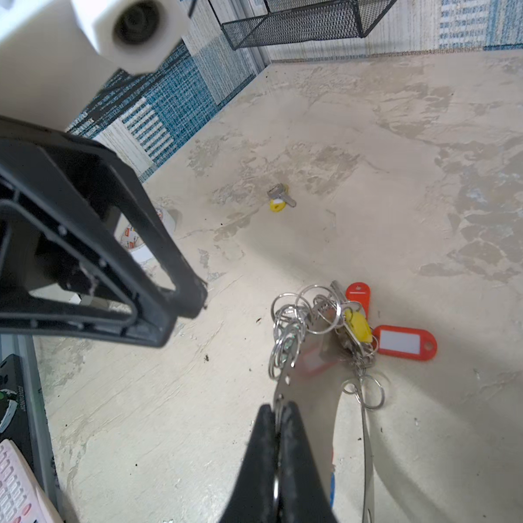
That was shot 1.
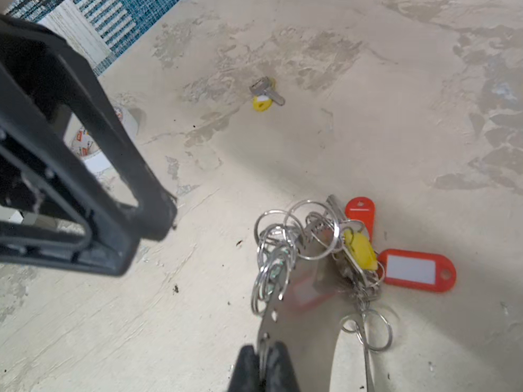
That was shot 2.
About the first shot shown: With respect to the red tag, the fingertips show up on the left side of the frame.
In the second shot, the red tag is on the right.
